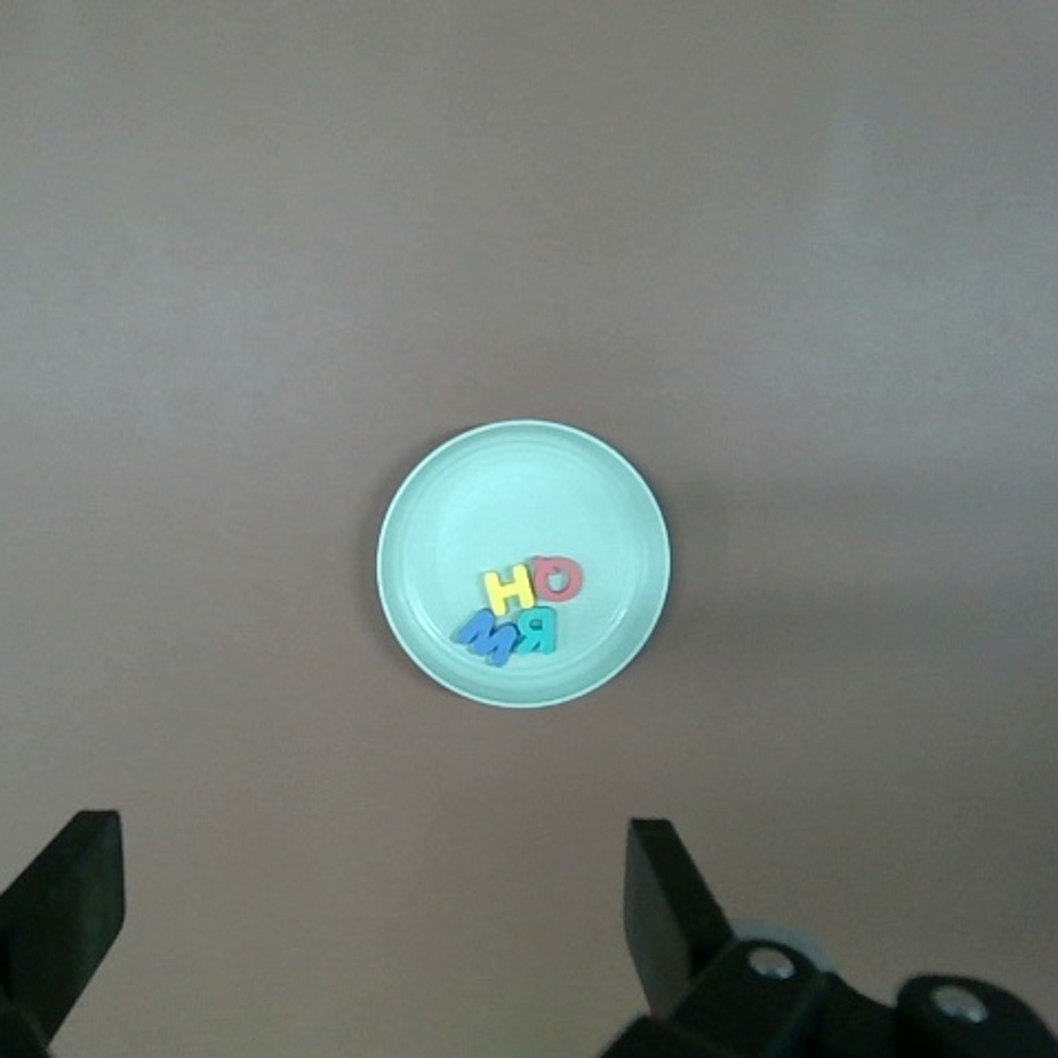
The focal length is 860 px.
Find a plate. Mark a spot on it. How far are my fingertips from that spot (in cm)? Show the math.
Where the fingertips would meet: pixel (376, 861), depth ≈ 16.4 cm
Plate: pixel (514, 494), depth ≈ 59.9 cm
Ahead = object depth - fingertip depth = 59.9 - 16.4 = 43.5 cm
Right of the fingertips ≈ 6.9 cm
Down from the fingertips ≈ -9.3 cm
Straight-line distance = sqrt(ahead^2 + right^2 + down^2) = sqrt(43.5^2 + 6.9^2 + (-9.3)^2) = 45.0 cm
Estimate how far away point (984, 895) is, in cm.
64.6
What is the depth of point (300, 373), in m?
0.591
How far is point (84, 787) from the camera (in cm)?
63.9
